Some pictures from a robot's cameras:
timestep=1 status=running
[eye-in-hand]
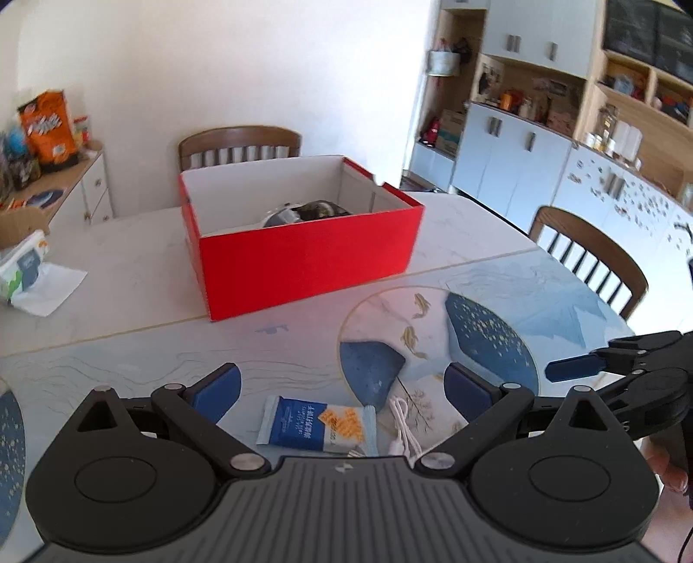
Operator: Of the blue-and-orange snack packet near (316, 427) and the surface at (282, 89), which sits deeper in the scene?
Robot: surface at (282, 89)
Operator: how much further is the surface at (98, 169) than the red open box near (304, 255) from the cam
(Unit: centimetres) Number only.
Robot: 43.6
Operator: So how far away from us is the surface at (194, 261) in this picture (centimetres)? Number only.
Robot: 36.7
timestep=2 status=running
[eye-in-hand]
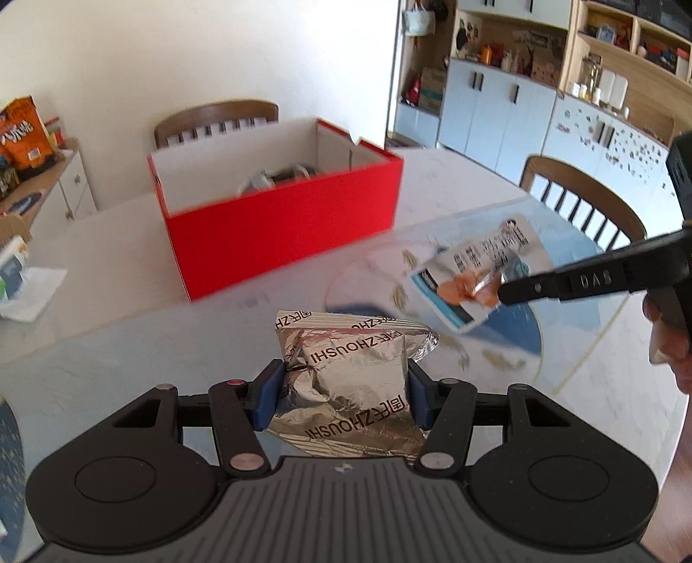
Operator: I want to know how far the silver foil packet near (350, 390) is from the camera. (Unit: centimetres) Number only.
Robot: 12.3
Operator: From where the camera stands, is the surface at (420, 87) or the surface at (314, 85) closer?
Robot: surface at (314, 85)
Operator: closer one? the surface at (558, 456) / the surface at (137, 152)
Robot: surface at (558, 456)
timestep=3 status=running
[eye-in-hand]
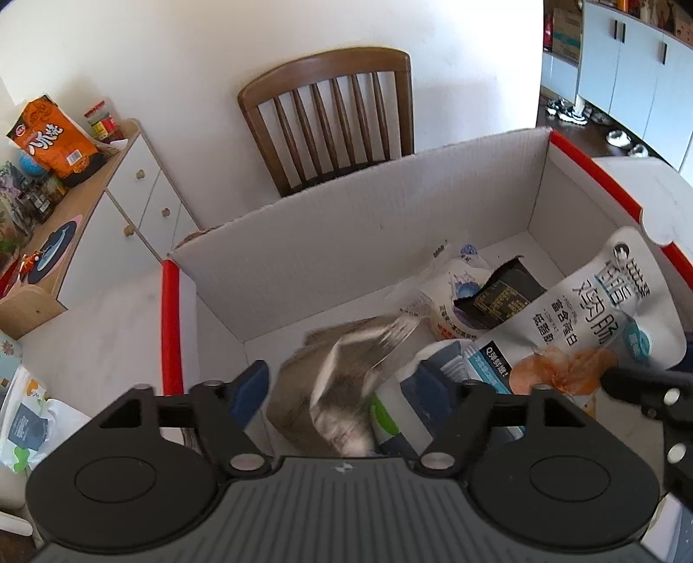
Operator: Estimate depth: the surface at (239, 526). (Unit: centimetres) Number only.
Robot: 4.2
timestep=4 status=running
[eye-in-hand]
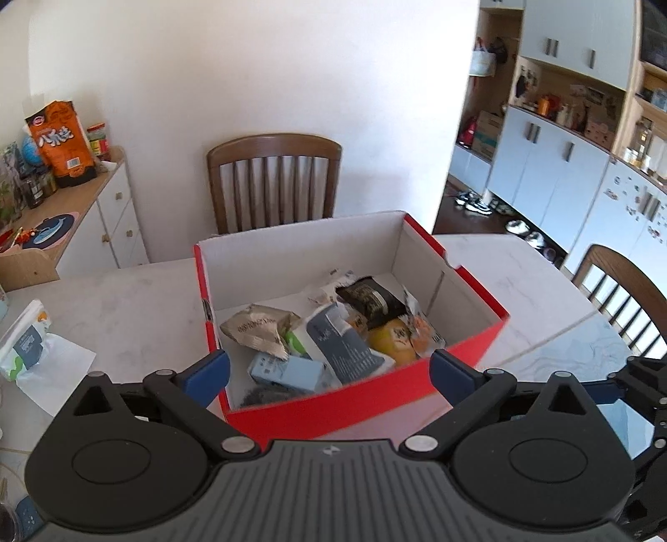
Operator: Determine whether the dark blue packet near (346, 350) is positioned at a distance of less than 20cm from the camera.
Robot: No
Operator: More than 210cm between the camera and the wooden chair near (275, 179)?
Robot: No
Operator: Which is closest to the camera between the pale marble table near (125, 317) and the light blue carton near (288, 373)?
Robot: light blue carton
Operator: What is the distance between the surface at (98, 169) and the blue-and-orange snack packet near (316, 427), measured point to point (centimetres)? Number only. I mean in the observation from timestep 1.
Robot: 106.1
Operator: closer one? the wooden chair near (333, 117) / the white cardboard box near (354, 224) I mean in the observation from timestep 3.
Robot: white cardboard box
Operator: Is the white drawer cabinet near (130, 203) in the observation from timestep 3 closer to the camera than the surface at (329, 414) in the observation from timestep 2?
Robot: No
